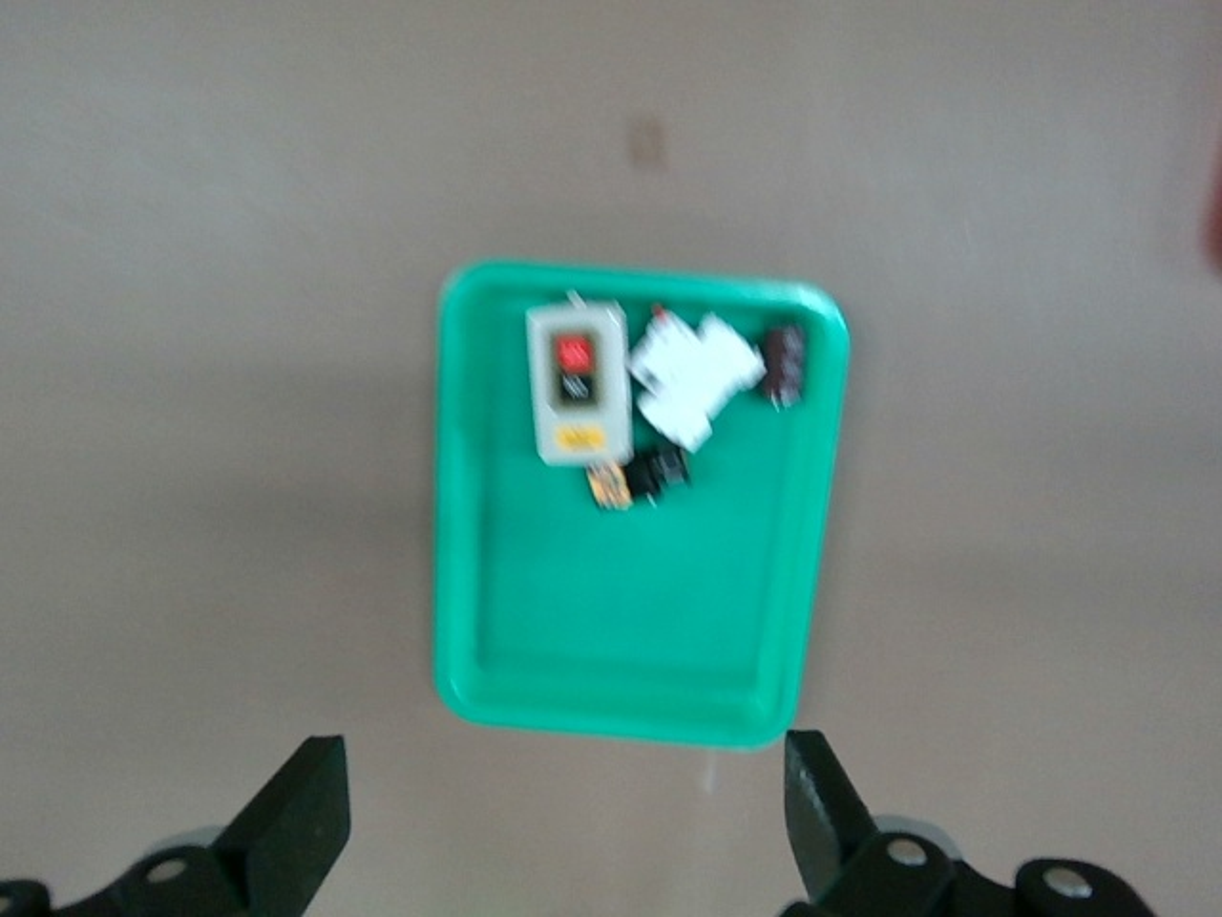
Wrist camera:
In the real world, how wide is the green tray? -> roughly 263 millimetres
